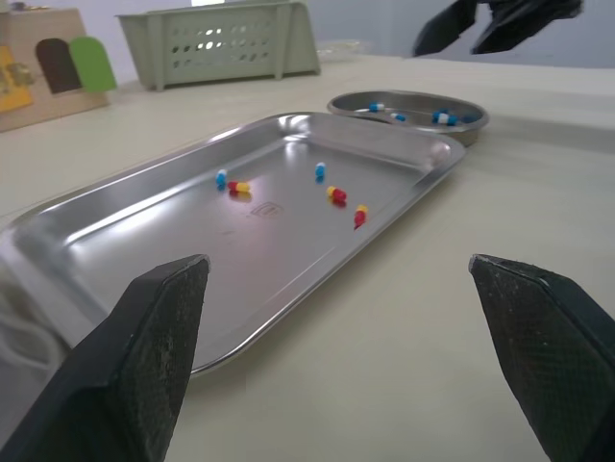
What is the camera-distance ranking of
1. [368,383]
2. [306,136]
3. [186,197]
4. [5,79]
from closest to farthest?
[368,383], [186,197], [306,136], [5,79]

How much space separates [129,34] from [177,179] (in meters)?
0.449

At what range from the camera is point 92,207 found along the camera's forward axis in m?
0.276

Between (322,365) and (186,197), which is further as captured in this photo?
(186,197)

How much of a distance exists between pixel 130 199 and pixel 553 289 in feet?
0.971

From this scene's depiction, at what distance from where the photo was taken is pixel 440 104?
1.409ft

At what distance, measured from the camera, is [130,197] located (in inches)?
11.67

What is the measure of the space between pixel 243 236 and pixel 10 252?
0.137 metres

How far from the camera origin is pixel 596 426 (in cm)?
6.1

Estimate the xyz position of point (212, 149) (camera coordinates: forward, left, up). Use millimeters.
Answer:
(347, 90, 77)

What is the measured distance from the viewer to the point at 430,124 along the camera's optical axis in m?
0.416

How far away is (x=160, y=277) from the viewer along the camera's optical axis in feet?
0.252

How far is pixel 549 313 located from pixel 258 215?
0.757 ft

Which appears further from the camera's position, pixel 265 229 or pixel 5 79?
pixel 5 79

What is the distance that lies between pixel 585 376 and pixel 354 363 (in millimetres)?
119

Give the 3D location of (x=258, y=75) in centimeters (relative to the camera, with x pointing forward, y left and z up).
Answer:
(67.8, 9.3, 28.5)

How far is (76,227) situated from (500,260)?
0.916 ft

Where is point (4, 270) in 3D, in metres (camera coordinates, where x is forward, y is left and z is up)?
(0.243, 0.200, -0.025)

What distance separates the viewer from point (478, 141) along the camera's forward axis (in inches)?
15.47

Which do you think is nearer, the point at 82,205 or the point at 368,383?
the point at 368,383

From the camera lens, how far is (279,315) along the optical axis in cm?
15.4

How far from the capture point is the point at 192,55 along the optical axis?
0.649 m

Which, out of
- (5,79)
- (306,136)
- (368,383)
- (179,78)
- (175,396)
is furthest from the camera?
(179,78)
